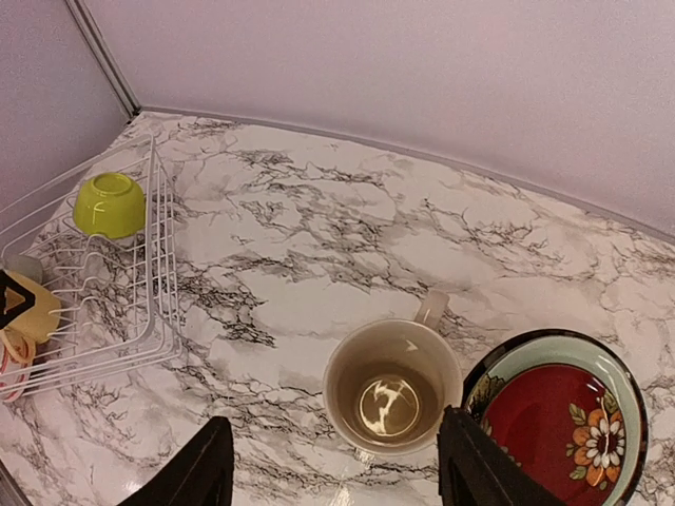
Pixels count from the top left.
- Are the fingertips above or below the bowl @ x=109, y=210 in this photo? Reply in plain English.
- The fingertips appear below the bowl @ x=109, y=210 in the photo.
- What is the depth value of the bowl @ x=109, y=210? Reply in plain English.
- The depth is 41.1 cm.
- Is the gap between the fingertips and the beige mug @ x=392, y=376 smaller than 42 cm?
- Yes.
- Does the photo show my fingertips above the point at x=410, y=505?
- Yes.
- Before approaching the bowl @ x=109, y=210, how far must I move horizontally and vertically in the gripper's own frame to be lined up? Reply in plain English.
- It's 28.3 cm left and 4.6 cm down in the gripper's frame.
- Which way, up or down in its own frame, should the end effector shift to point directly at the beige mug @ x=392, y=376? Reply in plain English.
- It's down.
